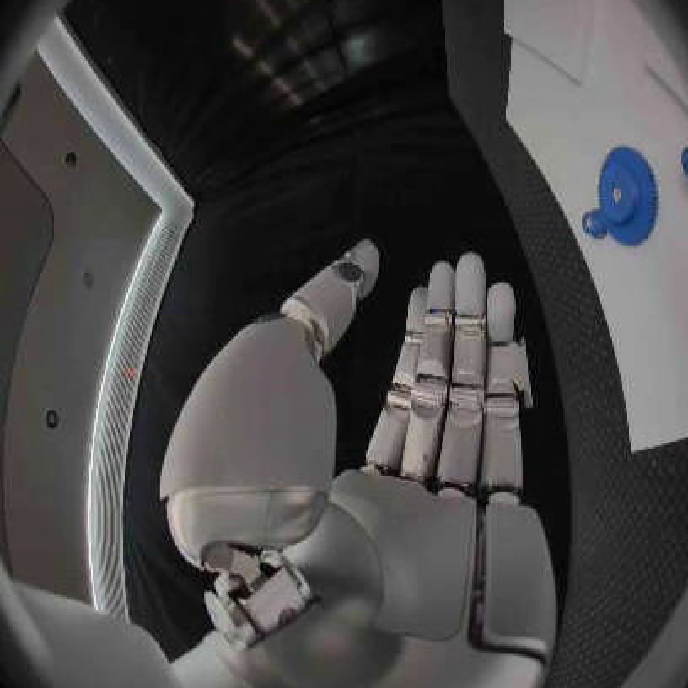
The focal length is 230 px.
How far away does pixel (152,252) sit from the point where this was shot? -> 1370 mm
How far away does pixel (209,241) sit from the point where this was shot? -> 1287 mm
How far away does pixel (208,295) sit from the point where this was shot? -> 1090 mm
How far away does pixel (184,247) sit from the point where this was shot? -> 1545 mm
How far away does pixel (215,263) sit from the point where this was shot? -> 1155 mm
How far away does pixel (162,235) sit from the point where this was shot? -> 1443 mm
